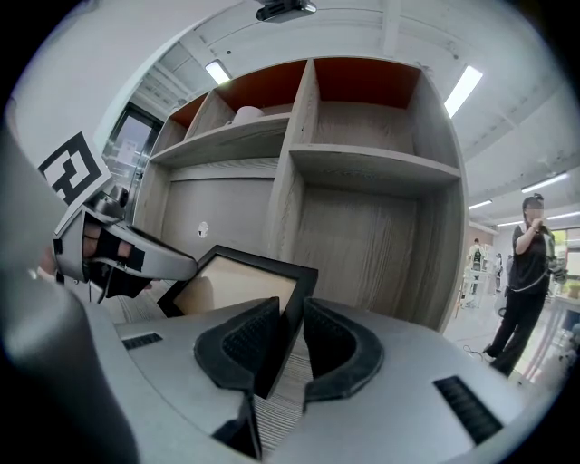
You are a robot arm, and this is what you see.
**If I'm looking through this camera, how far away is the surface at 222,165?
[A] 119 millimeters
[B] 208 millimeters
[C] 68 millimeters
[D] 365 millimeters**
[D]

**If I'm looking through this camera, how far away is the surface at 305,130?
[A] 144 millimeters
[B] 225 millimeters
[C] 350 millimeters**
[B]

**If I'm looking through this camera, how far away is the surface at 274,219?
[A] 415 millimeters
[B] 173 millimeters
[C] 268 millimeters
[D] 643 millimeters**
[B]

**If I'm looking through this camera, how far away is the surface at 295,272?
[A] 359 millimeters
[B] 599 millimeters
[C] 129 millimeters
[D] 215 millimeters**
[C]

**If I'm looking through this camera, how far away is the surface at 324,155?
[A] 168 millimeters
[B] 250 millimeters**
[A]

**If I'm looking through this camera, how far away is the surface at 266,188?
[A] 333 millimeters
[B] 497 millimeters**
[A]

